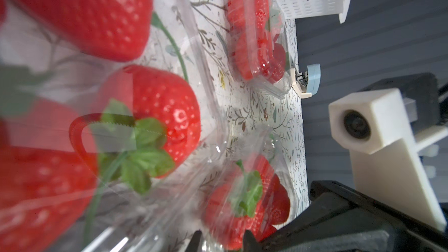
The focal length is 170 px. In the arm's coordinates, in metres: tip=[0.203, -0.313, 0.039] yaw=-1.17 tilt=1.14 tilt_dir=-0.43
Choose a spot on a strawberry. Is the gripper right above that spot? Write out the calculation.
Strawberry: pixel (102, 19)
Going straight down, the gripper lands at: (188, 231)
Error right in the picture ≈ -0.070 m
Error up in the picture ≈ 0.072 m
Picture right, in the arm's axes = (cos(yaw), sin(yaw)) = (cos(-1.17), sin(-1.17)) = (0.390, -0.921)
Picture up, in the arm's axes = (-sin(yaw), cos(yaw)) = (0.921, 0.390)
Move = error right × picture right + error up × picture up = -0.070 × (0.390, -0.921) + 0.072 × (0.921, 0.390) = (0.039, 0.093) m
Target = tip + move = (0.203, -0.313) + (0.039, 0.093) = (0.242, -0.220) m
Distance to move = √(0.039² + 0.093²) = 0.101 m
Lined up (within 0.02 m)? 0.101 ≥ 0.02, so no
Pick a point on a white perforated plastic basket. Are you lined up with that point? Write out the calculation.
White perforated plastic basket: pixel (300, 3)
Going straight down, the gripper lands at: (188, 231)
Error right in the picture ≈ 0.145 m
Error up in the picture ≈ 0.256 m
Picture right, in the arm's axes = (cos(yaw), sin(yaw)) = (cos(-1.17), sin(-1.17)) = (0.390, -0.921)
Picture up, in the arm's axes = (-sin(yaw), cos(yaw)) = (0.921, 0.390)
Move = error right × picture right + error up × picture up = 0.145 × (0.390, -0.921) + 0.256 × (0.921, 0.390) = (0.292, -0.034) m
Target = tip + move = (0.203, -0.313) + (0.292, -0.034) = (0.495, -0.347) m
Distance to move = √(0.292² + (-0.034)²) = 0.294 m
Lined up (within 0.02 m)? 0.294 ≥ 0.02, so no
